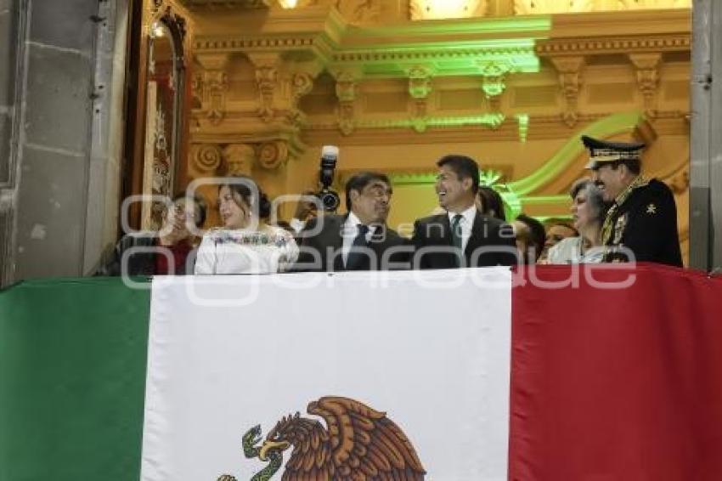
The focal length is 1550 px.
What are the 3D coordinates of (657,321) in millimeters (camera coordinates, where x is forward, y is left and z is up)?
(7750, -1485, -406)

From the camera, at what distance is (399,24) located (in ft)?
48.1

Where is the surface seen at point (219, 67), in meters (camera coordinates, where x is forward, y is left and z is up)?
(14.70, 1.34, 1.64)

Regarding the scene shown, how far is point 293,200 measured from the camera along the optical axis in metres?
14.3

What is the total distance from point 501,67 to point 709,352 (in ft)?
23.0

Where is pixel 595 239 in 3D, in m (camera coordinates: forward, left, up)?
(9.01, -1.37, 0.01)

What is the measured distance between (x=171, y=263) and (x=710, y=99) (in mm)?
3457

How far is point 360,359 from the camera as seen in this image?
8.20 m

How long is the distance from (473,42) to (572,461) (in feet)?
23.8

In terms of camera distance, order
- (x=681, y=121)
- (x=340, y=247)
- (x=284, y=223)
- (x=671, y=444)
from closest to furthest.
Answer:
(x=671, y=444) < (x=340, y=247) < (x=284, y=223) < (x=681, y=121)

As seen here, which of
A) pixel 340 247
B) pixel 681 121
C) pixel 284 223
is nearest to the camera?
pixel 340 247

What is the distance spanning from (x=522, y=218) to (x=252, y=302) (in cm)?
281

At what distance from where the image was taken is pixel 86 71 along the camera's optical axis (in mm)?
10320

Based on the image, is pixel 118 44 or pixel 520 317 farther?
pixel 118 44

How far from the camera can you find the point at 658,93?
46.2ft

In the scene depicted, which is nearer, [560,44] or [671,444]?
[671,444]

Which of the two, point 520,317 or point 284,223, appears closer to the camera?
point 520,317

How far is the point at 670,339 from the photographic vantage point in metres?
7.78

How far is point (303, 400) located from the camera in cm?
827

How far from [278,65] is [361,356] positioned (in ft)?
22.5

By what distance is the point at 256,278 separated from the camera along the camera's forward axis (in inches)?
333

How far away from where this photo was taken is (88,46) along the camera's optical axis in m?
10.3

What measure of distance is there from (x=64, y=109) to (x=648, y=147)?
236 inches
